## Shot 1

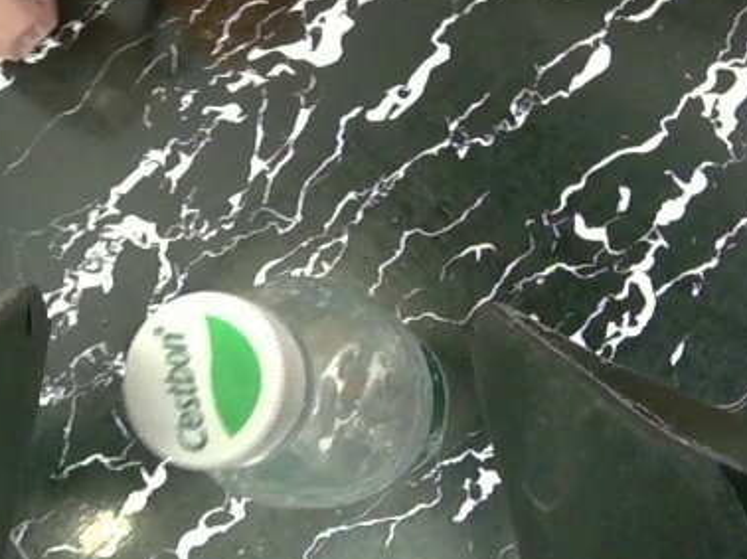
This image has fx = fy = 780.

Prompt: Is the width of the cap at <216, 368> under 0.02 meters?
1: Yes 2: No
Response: 2

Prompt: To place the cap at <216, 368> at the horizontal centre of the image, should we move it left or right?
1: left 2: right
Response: 2

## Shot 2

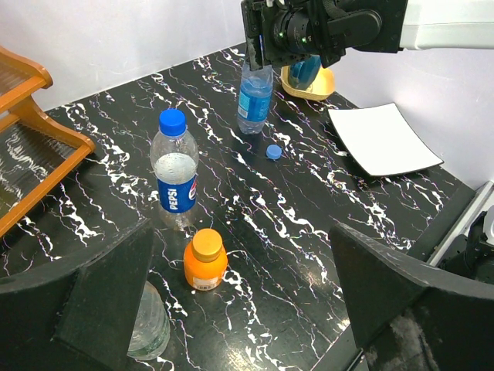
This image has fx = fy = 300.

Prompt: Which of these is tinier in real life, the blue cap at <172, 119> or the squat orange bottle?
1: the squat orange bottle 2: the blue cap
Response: 2

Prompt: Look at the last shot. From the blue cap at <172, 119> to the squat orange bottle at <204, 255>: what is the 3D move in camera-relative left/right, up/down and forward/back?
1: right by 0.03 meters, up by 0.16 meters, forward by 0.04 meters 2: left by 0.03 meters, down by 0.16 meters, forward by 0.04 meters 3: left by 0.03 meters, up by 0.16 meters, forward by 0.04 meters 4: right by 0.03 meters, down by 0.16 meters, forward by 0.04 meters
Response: 4

